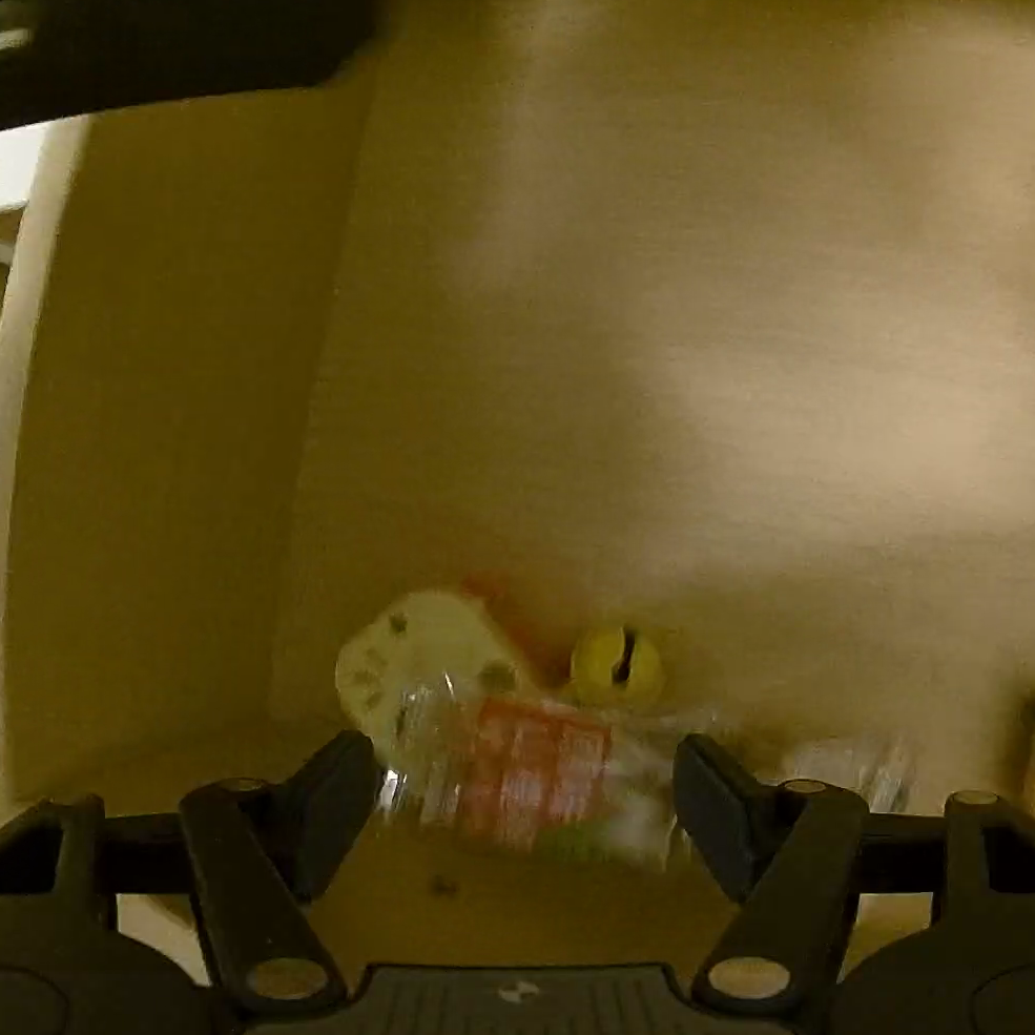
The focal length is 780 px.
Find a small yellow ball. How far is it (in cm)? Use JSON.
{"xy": [616, 662], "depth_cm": 16.6}
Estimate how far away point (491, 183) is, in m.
0.173
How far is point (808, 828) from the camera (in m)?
0.083
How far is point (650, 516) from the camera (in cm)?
16.7
